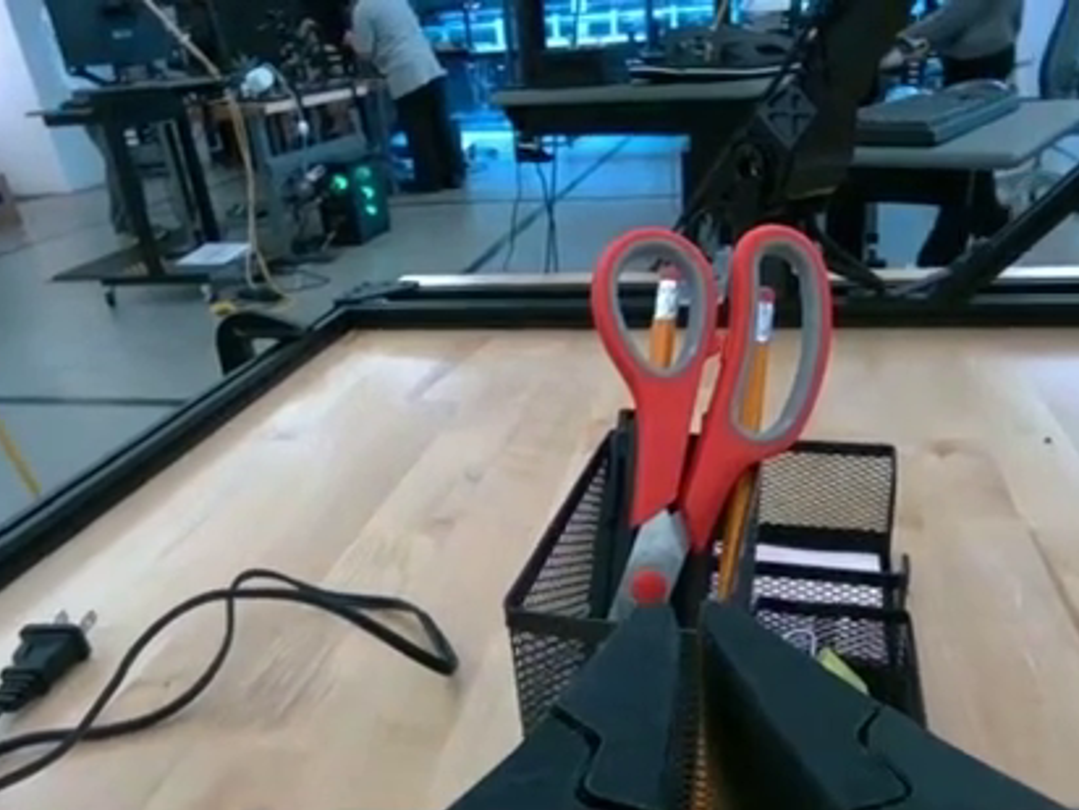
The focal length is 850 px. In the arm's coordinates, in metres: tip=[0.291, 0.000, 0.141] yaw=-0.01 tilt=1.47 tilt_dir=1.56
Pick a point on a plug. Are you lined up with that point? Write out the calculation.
Plug: at (53, 651)
Where the gripper would land if it went straight down: below the image
Error right in the image ≈ -0.242 m
Error up in the image ≈ 0.194 m
Image right, in the arm's axes = (cos(yaw), sin(yaw)) = (cos(-0.01), sin(-0.01)) = (1.000, -0.010)
Image up, in the arm's axes = (-sin(yaw), cos(yaw)) = (0.010, 1.000)
Move = error right × image right + error up × image up = -0.242 × (1.000, -0.010) + 0.194 × (0.010, 1.000) = (-0.240, 0.196) m
Target = tip + move = (0.291, 0.000) + (-0.240, 0.196) = (0.051, 0.196) m
Distance to move = √((-0.240)² + 0.196²) = 0.310 m
Lined up (within 0.02 m)? 0.310 ≥ 0.02, so no
